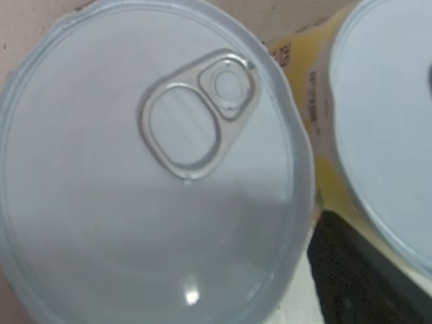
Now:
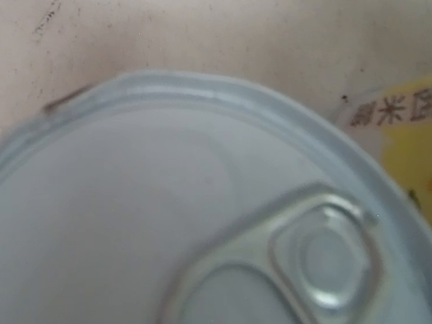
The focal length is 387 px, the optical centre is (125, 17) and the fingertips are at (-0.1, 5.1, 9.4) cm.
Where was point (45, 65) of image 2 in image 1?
[45, 9]
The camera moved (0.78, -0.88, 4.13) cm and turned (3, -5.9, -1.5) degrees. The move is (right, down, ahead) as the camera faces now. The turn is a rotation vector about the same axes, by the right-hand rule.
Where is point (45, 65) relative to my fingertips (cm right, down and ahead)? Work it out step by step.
In image 1: (45, 9)
Lens distortion: small
Corrected for the turn = (45, 9) rotated by (-3, 5.9, 1.5) degrees = (86, 28)
Disparity in x = 86 - 45 = 41 px
Pixels from centre = 86 - 125 = -39 px
Depth = (focal length * move right - pixels from centre * move ahead) / disparity = (387 * 0.78 - (-39) * 4.13) / 41 = (301.86 - (-161.07)) / 41 = 462.93 / 41 = 11.3 cm
Right of the camera = (x - centre x) * depth / focal length = (45 - 125) * 11.3 / 387 = -2.3 cm
Down from the camera = (y - centre y) * depth / focal length = (65 - 17) * 11.3 / 387 = 1.4 cm
Offset = (right, down, depth) - fingertips = (-2.3, 1.4, 11.3) - (-0.1, 5.1, 9.4) = (-2.2, -3.7, 1.9) cm
Between the fingers? no
